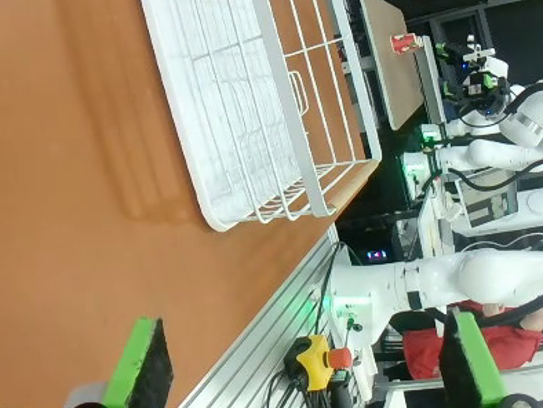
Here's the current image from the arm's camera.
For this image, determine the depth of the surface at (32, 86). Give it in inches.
13.9

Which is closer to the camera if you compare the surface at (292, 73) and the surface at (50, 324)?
surface at (50, 324)

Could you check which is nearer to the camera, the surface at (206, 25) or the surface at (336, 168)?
surface at (206, 25)

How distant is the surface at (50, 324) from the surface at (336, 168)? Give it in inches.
28.6

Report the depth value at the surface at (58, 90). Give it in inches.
15.0

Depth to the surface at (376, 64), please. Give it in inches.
74.4

